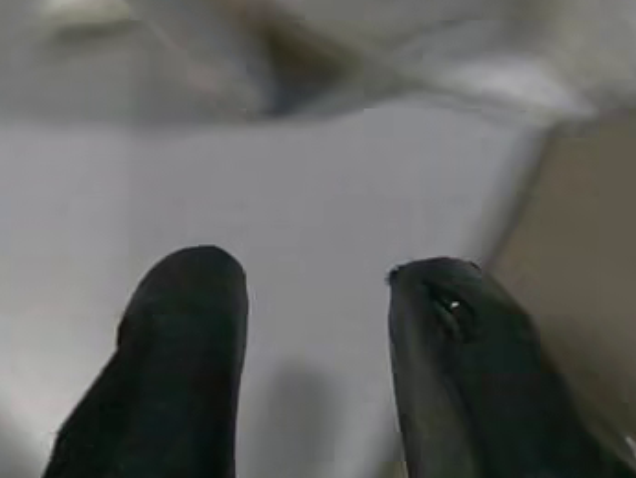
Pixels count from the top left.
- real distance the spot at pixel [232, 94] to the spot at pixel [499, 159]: 6.7 cm
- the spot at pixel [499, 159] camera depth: 17.5 cm
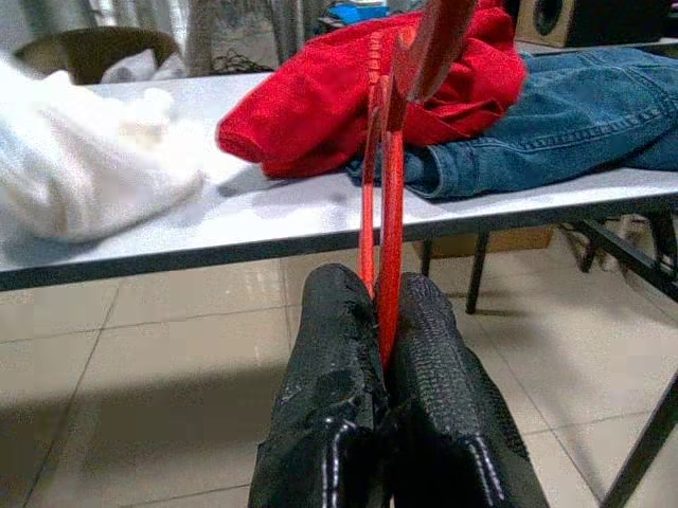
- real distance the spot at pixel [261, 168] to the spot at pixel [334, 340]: 36.5 cm
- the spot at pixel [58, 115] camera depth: 27.4 cm
